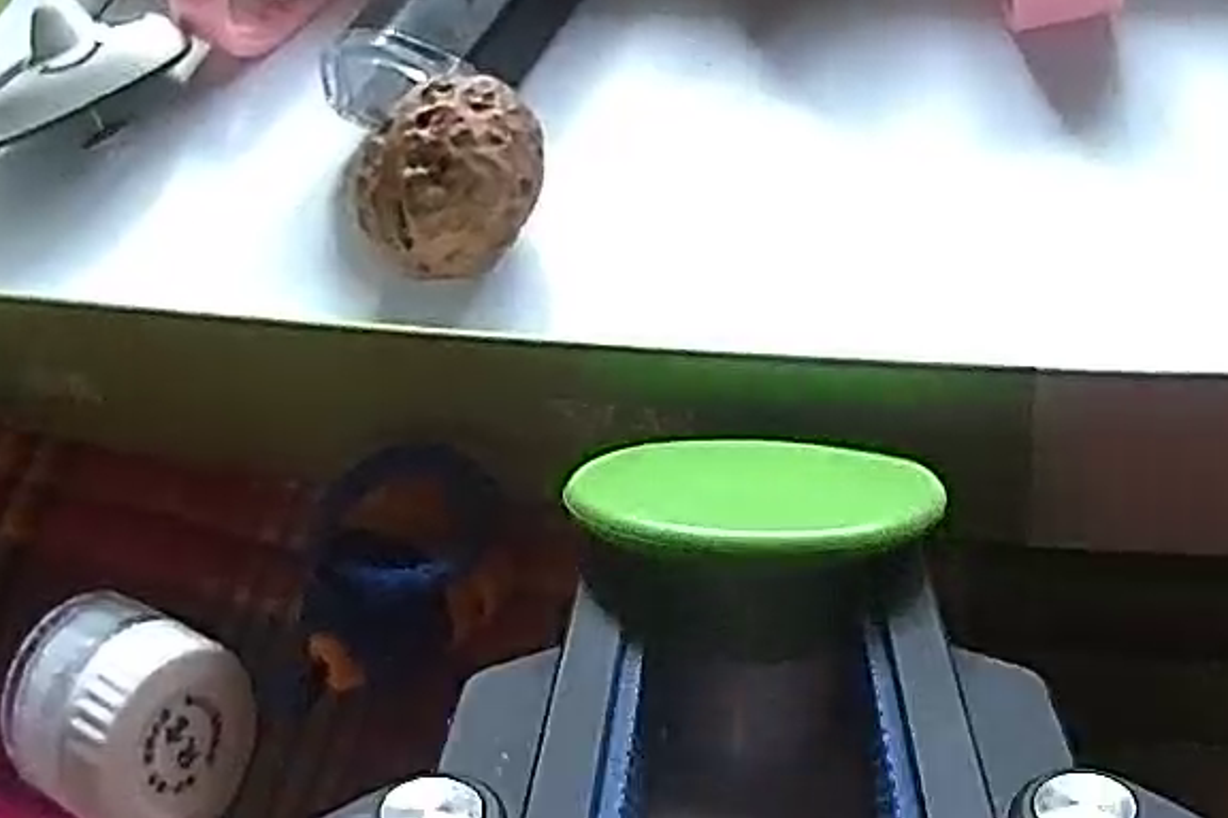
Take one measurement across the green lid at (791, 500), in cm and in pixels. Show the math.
True span ≈ 3.2 cm
Edges: (566, 500), (945, 500)
Span in pixels = 945 − 566 = 379 px
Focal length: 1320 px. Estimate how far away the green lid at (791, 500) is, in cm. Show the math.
Distance = focal length × true span ÷ span in pixels = 1320 × 3.2 ÷ 379 = 11.1 cm
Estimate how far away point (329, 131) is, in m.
0.218
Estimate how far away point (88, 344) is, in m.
0.153
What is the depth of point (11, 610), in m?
0.161
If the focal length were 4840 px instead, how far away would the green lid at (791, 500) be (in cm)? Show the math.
Distance = focal length × true span ÷ span in pixels = 4840 × 3.2 ÷ 379 = 40.9 cm
